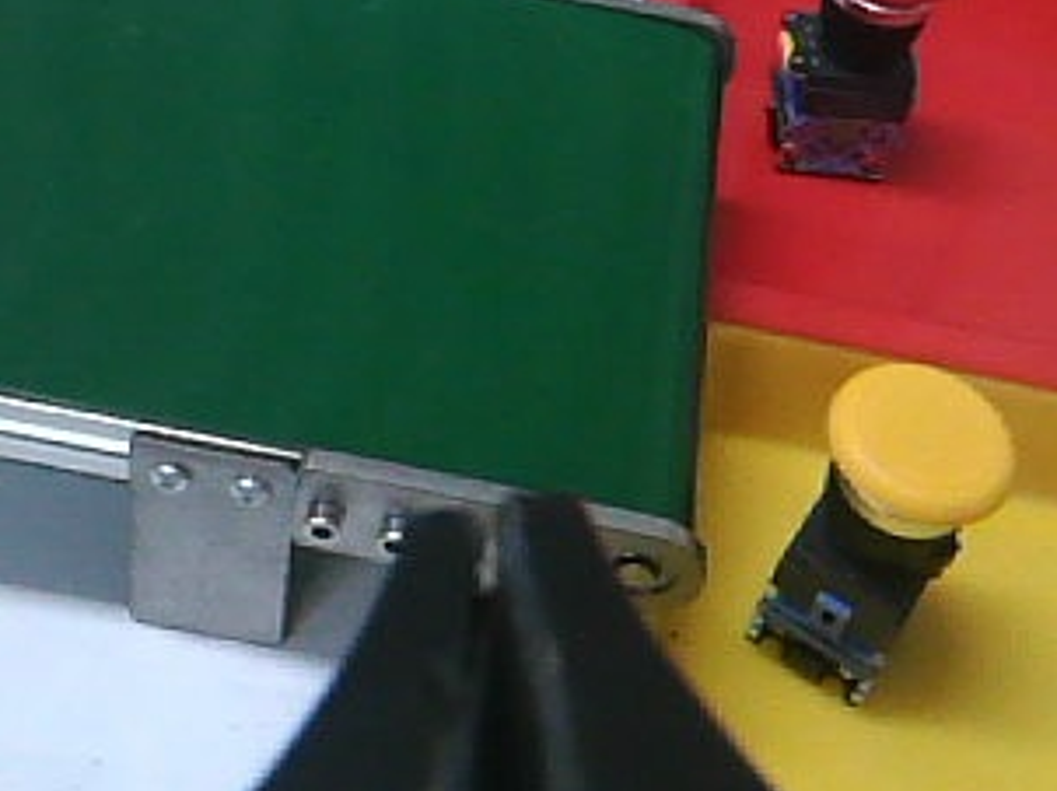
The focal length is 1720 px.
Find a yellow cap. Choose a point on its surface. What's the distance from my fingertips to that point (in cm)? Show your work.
Where the fingertips would meet: pixel (533, 642), depth ≈ 11.7 cm
Yellow cap: pixel (915, 439), depth ≈ 34.4 cm
Forward = object depth − fingertip depth = 34.4 − 11.7 = 22.7 cm
Right of the fingertips ≈ 8.2 cm
Down from the fingertips ≈ 2.2 cm
Distance = √(forward² + right² + down²) = √(22.7² + 8.2² + 2.2²) = 24.2 cm
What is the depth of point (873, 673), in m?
0.374
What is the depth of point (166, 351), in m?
0.345
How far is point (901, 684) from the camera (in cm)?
39.2
